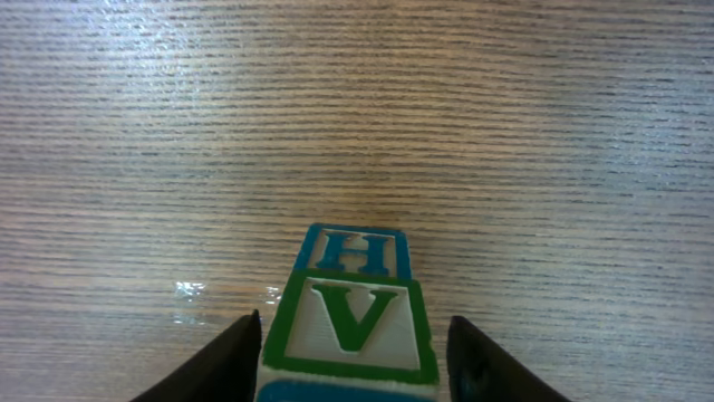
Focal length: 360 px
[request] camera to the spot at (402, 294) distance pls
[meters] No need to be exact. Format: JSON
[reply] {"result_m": 0.08}
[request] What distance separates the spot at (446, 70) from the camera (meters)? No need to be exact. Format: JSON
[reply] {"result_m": 0.10}
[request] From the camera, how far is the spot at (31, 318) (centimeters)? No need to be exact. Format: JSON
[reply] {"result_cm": 13}
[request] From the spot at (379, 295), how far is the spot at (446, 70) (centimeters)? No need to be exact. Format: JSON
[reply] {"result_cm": 6}
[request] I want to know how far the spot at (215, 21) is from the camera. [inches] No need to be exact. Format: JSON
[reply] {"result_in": 4}
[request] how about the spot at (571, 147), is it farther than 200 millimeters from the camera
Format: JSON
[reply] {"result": false}
